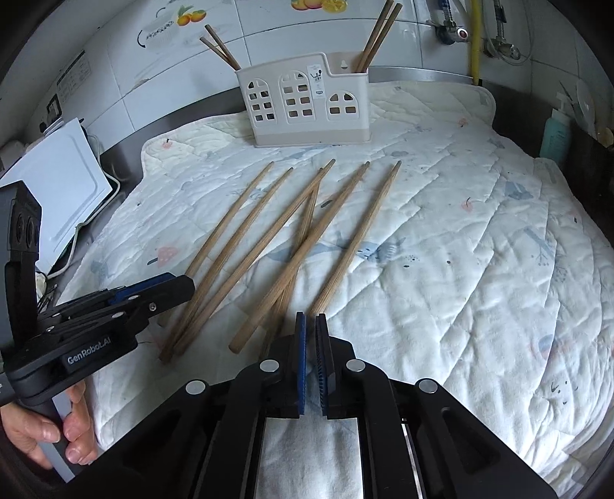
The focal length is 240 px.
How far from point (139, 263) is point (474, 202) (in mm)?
344

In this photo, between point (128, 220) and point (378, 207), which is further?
point (128, 220)

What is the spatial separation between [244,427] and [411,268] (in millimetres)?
135

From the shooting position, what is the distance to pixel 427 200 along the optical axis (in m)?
0.192

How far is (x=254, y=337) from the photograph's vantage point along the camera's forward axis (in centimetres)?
13.4

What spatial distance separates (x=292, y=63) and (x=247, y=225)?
237 mm

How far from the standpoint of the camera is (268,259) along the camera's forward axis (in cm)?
17.5

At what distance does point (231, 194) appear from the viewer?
256 millimetres

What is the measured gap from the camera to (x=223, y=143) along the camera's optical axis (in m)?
0.410

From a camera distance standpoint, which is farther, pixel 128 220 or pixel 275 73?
pixel 128 220

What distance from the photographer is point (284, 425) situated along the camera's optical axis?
0.096 meters

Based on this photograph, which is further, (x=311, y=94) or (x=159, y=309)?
(x=311, y=94)

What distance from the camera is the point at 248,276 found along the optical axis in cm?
16.8

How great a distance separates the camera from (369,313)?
0.132 meters

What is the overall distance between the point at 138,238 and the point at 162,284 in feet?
0.534

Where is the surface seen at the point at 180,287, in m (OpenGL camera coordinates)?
(-0.087, -0.018, -0.146)

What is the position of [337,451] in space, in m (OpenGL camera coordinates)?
(0.014, -0.088, -0.083)

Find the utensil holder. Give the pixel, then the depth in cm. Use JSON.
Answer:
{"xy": [307, 104], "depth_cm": 27.9}
